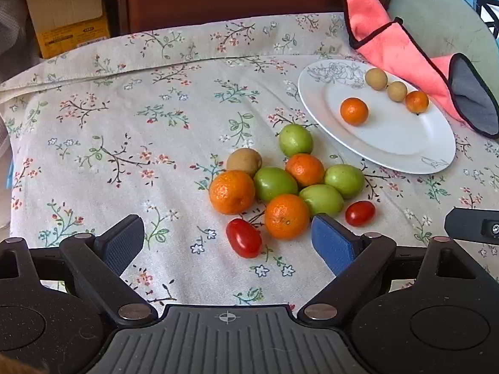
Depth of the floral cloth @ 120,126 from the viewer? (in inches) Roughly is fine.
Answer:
~11 inches.
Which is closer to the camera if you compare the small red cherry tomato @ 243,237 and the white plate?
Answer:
The small red cherry tomato.
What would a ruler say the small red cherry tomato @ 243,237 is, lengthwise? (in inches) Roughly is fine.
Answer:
~1 inch.
